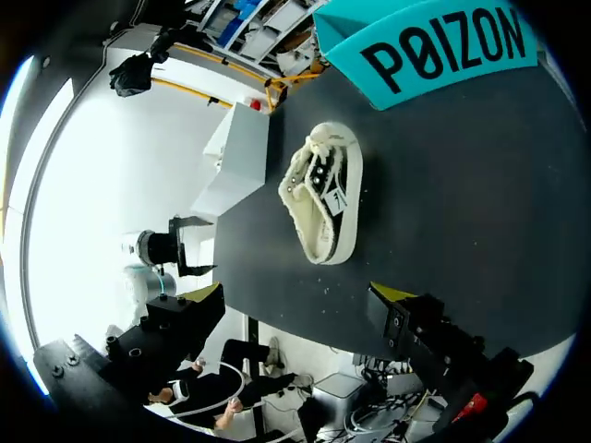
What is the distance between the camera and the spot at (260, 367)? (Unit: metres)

around 1.486 m

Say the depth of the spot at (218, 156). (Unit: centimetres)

around 81.6 cm

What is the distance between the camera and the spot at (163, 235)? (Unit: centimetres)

around 36.0 cm

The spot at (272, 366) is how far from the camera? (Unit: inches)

around 54.2 in

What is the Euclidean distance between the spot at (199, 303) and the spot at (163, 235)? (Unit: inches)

around 14.8 in

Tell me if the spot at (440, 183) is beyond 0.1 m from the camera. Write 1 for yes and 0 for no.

1

